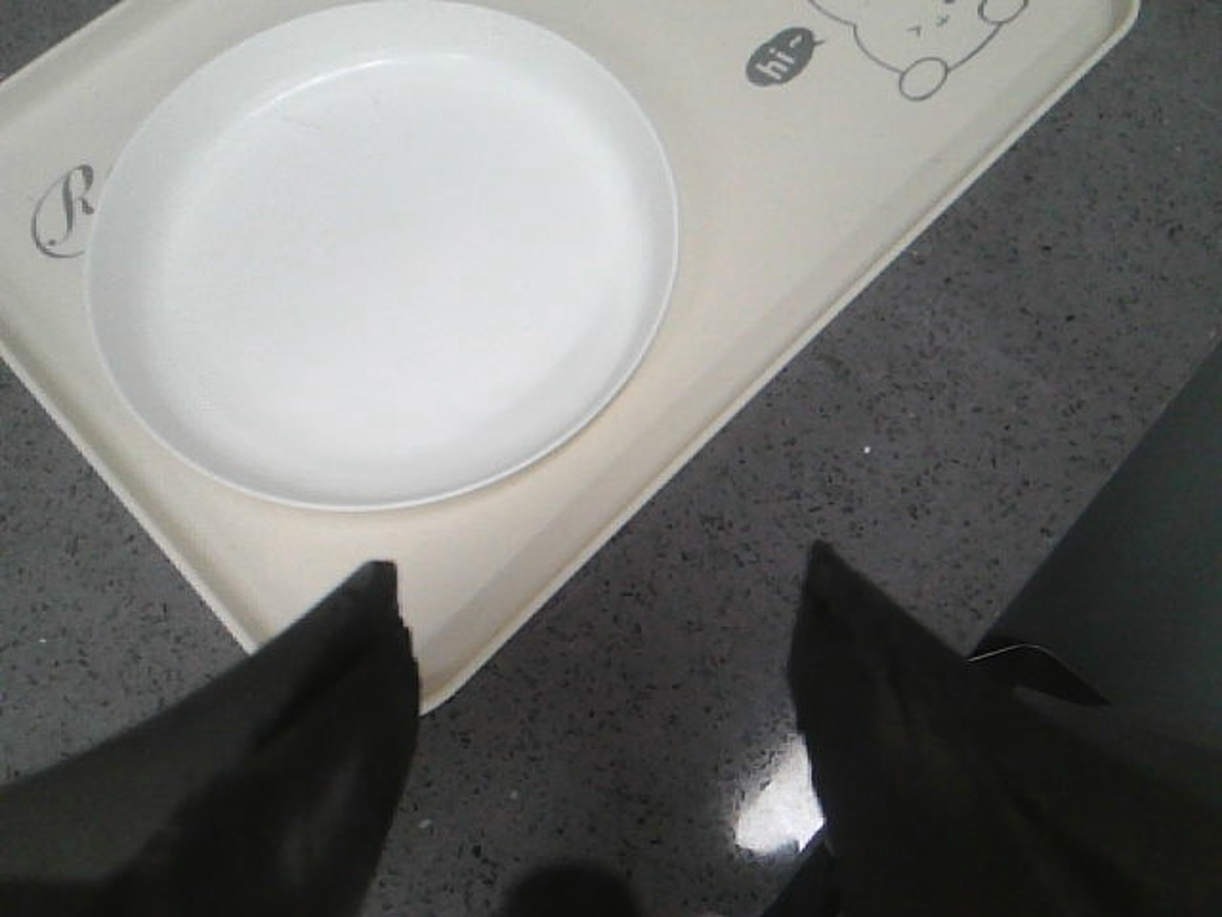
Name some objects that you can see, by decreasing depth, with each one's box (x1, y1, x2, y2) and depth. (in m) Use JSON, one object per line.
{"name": "cream rectangular tray", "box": [0, 0, 1138, 709], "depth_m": 0.327}
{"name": "white round plate", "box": [86, 0, 678, 510], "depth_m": 0.313}

